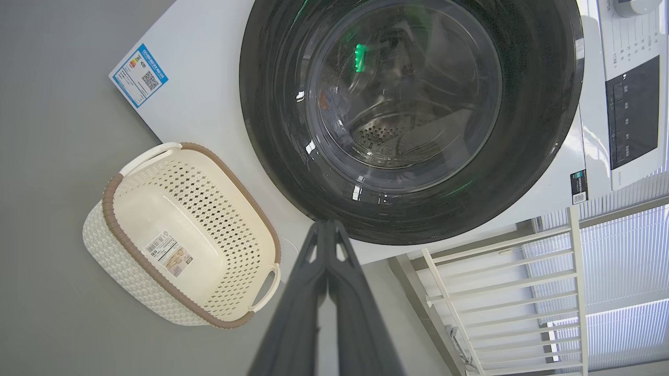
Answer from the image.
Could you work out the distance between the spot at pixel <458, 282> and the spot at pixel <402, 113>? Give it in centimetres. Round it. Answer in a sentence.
distance from the spot at pixel <458, 282> to the spot at pixel <402, 113> is roughly 145 cm
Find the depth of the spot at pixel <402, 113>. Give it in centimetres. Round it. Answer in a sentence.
The spot at pixel <402, 113> lies at roughly 41 cm from the camera.
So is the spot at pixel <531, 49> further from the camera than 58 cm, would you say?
No
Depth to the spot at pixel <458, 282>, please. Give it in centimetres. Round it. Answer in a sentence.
The camera sees the spot at pixel <458, 282> at a depth of 151 cm.
